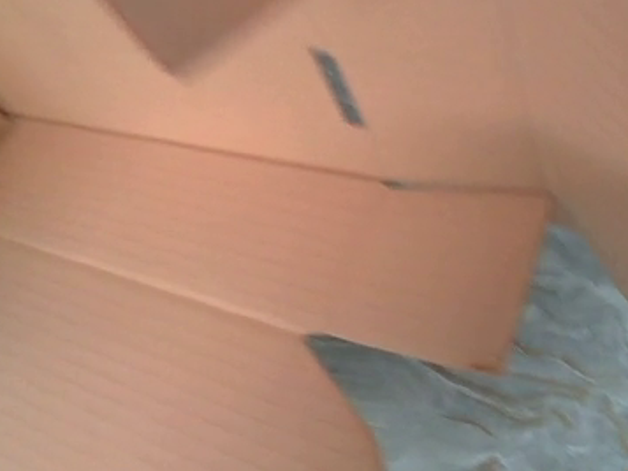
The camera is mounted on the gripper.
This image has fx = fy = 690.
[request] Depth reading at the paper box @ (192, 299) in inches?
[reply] 7in
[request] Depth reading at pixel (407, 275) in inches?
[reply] 5in
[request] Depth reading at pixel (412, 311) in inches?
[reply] 5in
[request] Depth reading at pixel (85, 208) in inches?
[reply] 8in
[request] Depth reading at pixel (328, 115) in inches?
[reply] 6in
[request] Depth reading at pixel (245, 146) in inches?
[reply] 7in
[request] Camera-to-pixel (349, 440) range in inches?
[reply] 5in
